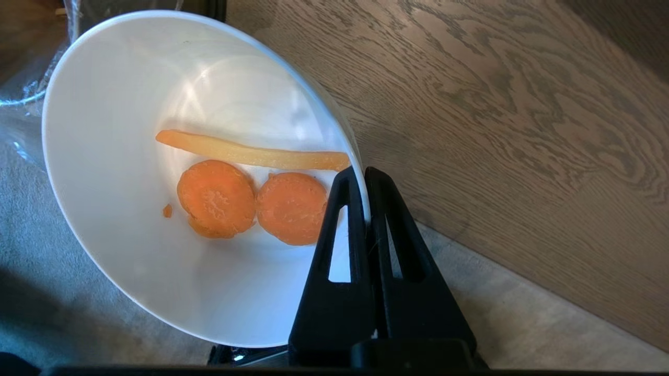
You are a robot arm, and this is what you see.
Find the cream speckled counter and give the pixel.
I don't see the cream speckled counter anywhere in the frame.
Point to the thin yellow-orange strip.
x=251, y=154
